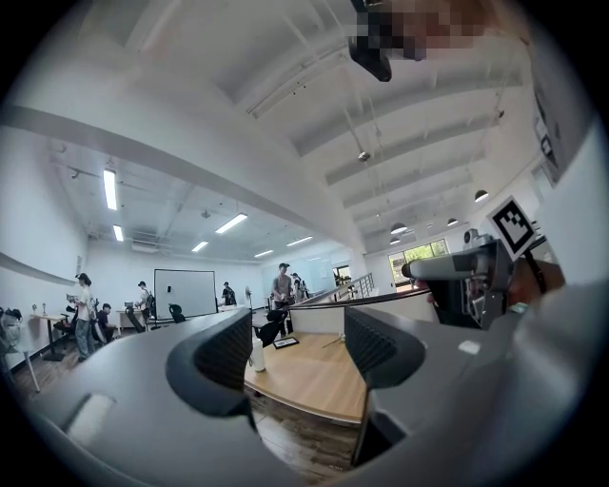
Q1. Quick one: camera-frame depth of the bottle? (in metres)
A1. Depth: 0.70m.

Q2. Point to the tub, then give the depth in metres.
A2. This photo doesn't show any tub.

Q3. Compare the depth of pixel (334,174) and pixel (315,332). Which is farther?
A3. Probably pixel (334,174).

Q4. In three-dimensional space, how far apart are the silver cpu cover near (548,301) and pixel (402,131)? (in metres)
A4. I don't see the silver cpu cover anywhere in the frame.

